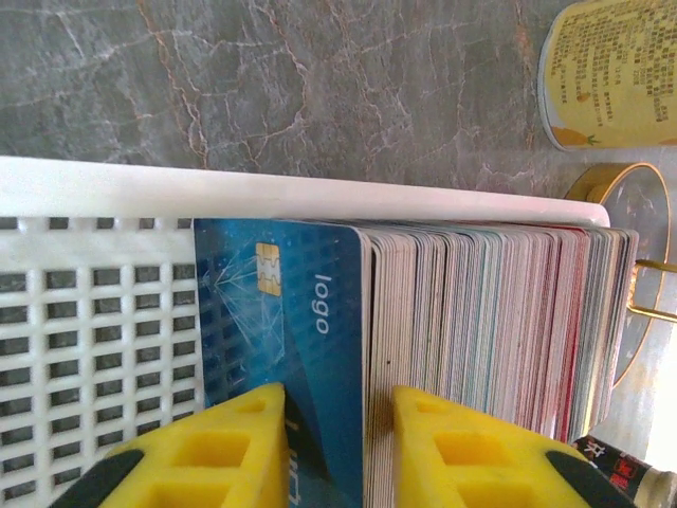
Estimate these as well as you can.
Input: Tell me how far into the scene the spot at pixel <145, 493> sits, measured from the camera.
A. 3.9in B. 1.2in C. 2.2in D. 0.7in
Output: C
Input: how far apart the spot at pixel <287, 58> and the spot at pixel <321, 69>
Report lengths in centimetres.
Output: 1.2cm.
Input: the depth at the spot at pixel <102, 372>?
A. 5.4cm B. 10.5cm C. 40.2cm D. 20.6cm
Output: B
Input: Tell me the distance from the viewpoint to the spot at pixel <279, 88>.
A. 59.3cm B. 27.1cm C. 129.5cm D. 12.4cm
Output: D
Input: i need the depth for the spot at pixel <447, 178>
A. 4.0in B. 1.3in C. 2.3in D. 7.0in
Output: D
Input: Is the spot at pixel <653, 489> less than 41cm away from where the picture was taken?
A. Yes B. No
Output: A
